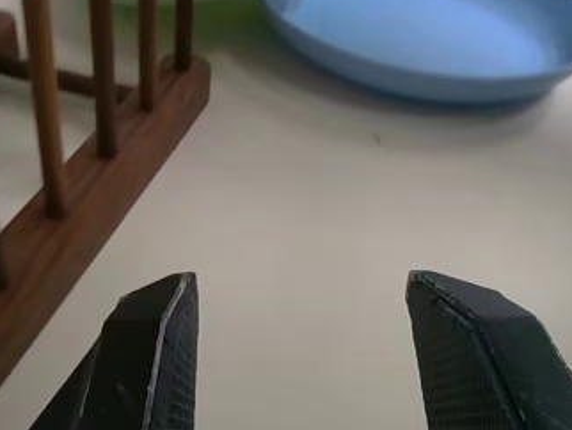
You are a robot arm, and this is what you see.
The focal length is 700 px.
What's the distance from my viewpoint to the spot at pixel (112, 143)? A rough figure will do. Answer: around 27 centimetres
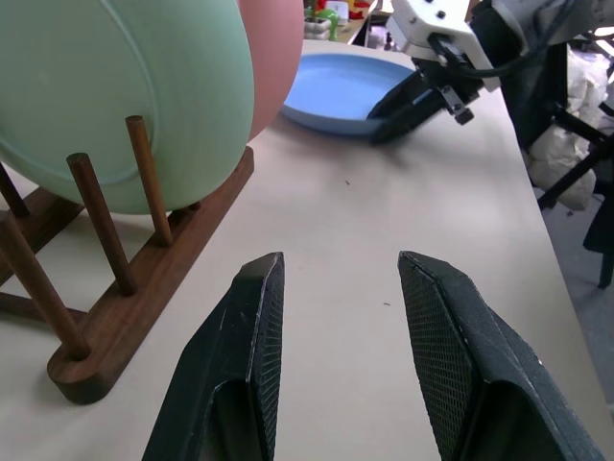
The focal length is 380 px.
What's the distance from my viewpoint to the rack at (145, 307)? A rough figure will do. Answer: around 20 centimetres
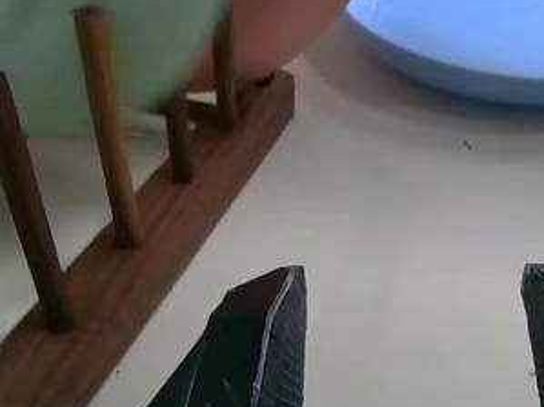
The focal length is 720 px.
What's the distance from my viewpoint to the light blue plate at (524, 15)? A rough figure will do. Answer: around 43 centimetres
